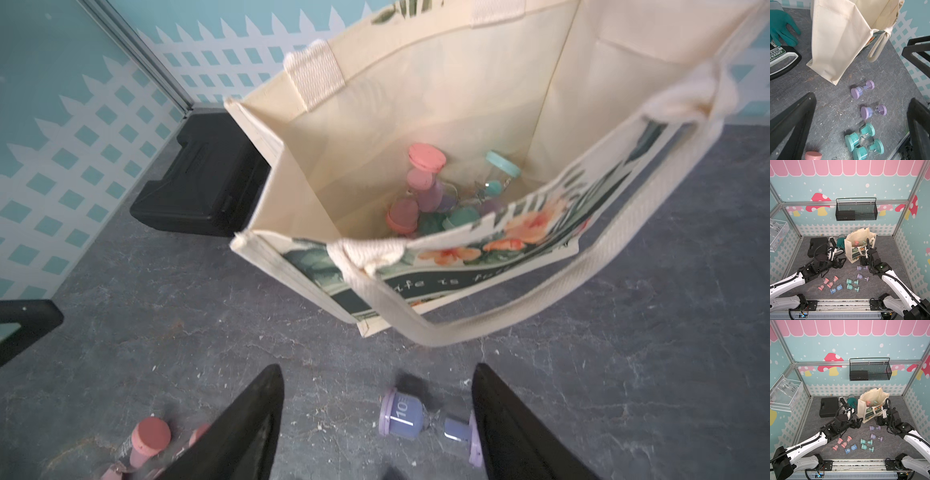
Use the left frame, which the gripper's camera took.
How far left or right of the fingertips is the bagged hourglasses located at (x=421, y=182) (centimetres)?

5 cm right.

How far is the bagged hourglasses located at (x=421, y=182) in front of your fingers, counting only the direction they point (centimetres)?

24 cm.

